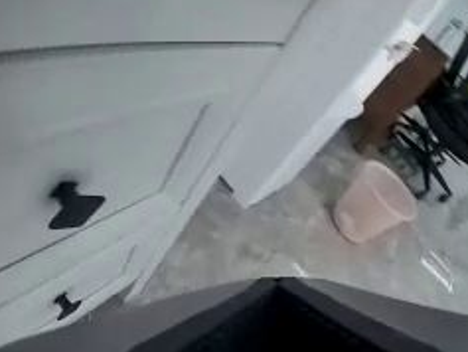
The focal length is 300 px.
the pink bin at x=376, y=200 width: 22.2 cm
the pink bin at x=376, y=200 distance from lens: 103.8 cm
